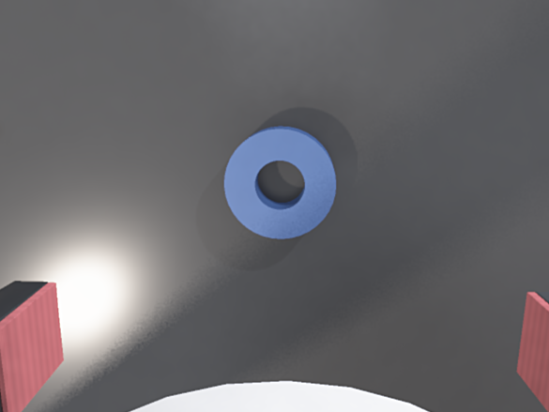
Distance (the surface at column 86, row 176, the surface at column 460, row 365): 29.5 cm
depth at the surface at column 223, row 333: 37.4 cm
depth of the surface at column 460, row 365: 36.7 cm
the surface at column 220, row 212 range from camera: 35.2 cm
